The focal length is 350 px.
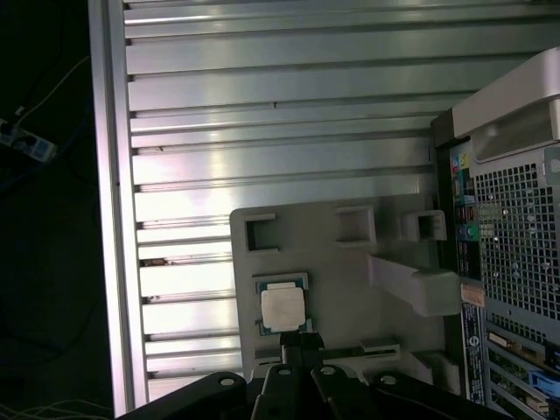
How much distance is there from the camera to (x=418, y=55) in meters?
0.376

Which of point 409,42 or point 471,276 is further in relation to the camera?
point 409,42

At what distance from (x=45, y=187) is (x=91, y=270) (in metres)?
0.320

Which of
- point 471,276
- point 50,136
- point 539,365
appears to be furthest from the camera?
point 50,136

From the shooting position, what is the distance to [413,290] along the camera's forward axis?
0.778 feet

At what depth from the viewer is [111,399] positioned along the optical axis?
3.774 feet

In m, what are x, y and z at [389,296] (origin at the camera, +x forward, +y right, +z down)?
(0.364, 0.116, 0.086)

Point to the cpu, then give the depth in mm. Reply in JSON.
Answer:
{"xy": [282, 308], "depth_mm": 347}

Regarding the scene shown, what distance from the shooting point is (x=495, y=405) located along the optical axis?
34.0 centimetres

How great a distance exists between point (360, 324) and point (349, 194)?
0.137m

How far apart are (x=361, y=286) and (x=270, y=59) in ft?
0.861

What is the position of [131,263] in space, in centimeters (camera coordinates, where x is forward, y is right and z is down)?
(36.4, -15.6, 5.2)

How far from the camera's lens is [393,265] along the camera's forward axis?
0.977 ft

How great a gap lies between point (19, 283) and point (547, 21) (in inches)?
57.80

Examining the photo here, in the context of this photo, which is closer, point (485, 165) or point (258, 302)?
point (485, 165)

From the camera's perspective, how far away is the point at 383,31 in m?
0.376

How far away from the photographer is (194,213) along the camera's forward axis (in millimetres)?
367

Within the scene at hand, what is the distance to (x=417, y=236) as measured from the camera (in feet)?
1.077
